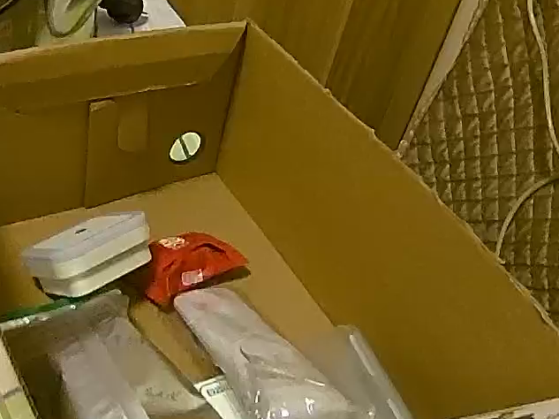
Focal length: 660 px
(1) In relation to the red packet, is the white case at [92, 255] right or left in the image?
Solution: Left
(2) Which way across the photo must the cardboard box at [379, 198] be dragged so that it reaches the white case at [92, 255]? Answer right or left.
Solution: Left
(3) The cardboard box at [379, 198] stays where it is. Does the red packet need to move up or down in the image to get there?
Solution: Up
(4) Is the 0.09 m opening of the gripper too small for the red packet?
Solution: No
